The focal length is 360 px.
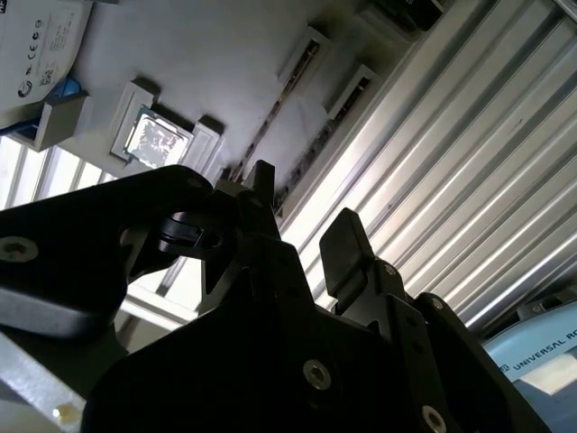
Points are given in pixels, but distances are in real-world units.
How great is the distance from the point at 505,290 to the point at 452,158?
142 millimetres

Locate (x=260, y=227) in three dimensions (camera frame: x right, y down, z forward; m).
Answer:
(-0.008, 0.004, 0.107)

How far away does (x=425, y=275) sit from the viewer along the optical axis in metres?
0.30

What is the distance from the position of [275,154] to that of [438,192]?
0.13 metres

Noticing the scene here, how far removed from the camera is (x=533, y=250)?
0.954ft

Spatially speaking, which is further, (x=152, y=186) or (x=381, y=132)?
(x=381, y=132)

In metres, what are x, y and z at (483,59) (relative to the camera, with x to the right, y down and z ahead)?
(0.124, -0.099, 0.223)

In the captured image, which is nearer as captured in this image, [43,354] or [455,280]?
[43,354]

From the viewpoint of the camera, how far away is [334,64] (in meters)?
0.22

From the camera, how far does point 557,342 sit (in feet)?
0.94

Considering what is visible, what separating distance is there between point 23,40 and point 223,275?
162 millimetres

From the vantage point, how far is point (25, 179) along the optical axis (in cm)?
27.0

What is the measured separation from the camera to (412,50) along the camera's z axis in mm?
221

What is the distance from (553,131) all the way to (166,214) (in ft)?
0.88

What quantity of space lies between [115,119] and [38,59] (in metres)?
0.05

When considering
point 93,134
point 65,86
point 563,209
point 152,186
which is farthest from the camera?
point 563,209

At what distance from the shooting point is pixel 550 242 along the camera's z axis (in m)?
0.29

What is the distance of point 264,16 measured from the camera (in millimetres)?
209

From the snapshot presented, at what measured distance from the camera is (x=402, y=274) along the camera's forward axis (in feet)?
1.00

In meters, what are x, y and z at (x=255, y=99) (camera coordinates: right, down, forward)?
(-0.021, -0.076, 0.232)

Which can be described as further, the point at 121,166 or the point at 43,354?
the point at 121,166

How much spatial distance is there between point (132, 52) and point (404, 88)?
0.17 m

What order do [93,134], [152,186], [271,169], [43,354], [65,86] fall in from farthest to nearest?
[93,134] > [65,86] > [271,169] > [152,186] > [43,354]
